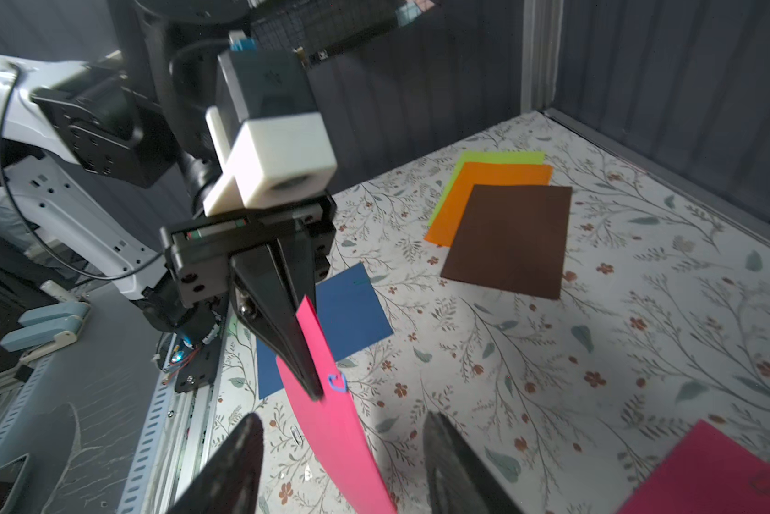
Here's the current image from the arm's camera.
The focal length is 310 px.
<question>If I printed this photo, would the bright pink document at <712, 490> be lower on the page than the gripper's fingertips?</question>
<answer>yes</answer>
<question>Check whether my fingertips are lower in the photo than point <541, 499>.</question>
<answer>no</answer>
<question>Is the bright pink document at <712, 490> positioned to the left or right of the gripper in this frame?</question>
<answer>right</answer>
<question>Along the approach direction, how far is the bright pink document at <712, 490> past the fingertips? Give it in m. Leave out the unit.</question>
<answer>0.079</answer>
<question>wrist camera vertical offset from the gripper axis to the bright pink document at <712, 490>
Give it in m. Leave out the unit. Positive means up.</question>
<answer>-0.173</answer>
